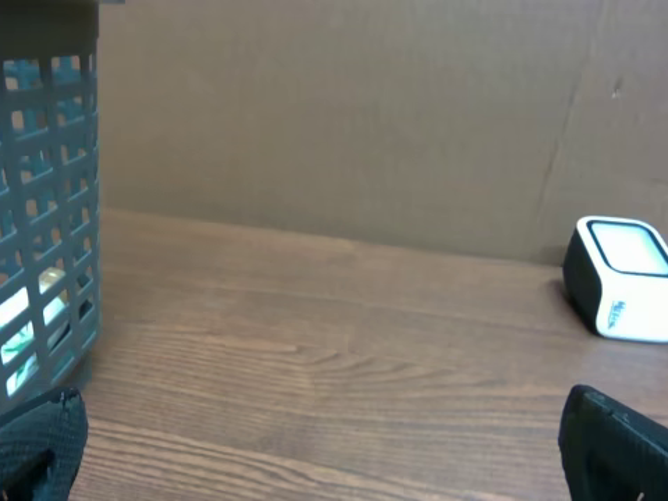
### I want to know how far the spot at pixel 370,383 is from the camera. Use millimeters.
The distance between the lens and the spot at pixel 370,383 is 378 millimeters.

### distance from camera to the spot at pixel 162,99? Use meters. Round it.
The distance between the lens and the spot at pixel 162,99 is 0.62 meters.

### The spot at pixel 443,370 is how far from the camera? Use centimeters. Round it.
The camera is separated from the spot at pixel 443,370 by 40 centimeters.

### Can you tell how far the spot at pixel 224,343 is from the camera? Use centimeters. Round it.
The spot at pixel 224,343 is at a depth of 41 centimeters.

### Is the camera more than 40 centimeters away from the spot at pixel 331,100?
yep

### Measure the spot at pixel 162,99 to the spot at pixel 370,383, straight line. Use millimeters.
The segment joining the spot at pixel 162,99 and the spot at pixel 370,383 has a length of 487 millimeters.

